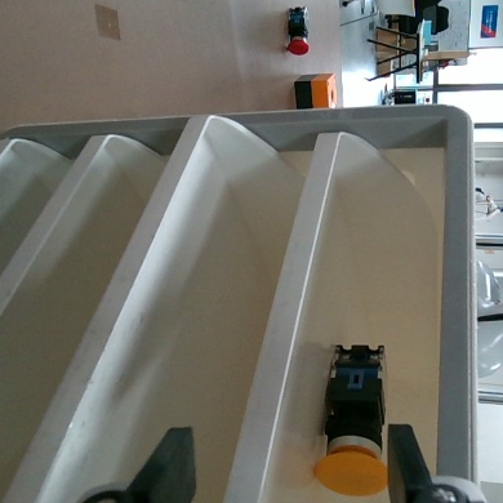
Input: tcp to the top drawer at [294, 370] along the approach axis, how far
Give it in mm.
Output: Something like 28 millimeters.
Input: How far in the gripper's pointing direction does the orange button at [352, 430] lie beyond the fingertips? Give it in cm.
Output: Still 5.7 centimeters.
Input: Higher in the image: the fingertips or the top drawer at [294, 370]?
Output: In the image, the top drawer at [294, 370] appears higher than the fingertips.
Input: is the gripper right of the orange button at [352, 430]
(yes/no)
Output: No
